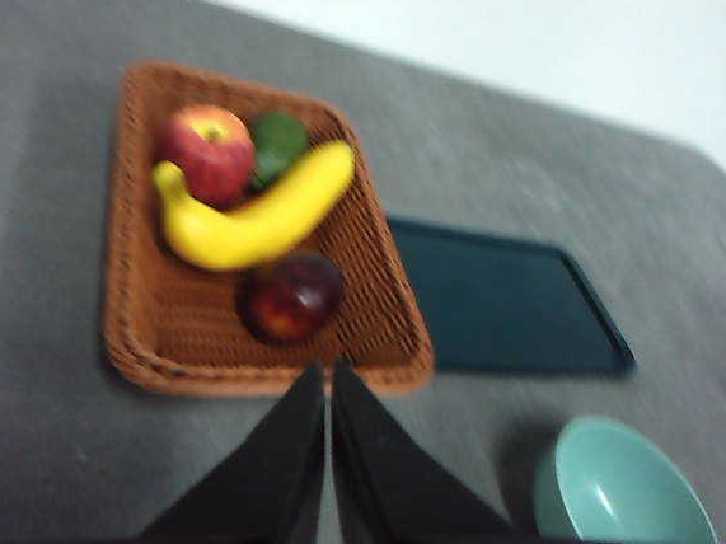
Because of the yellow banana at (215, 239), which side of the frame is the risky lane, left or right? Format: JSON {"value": "left"}
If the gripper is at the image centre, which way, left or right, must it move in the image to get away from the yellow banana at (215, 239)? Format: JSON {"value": "right"}
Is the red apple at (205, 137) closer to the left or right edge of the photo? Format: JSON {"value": "left"}
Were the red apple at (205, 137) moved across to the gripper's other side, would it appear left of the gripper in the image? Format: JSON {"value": "no"}
